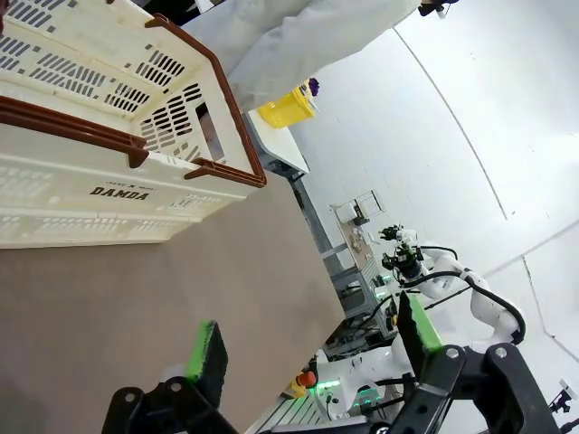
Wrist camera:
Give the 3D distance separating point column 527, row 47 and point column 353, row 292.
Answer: 179.7in
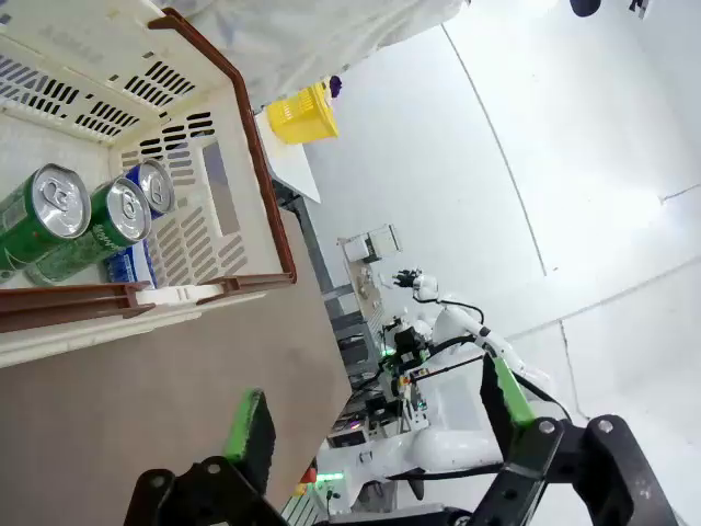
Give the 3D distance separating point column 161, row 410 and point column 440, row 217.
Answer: 176.3in
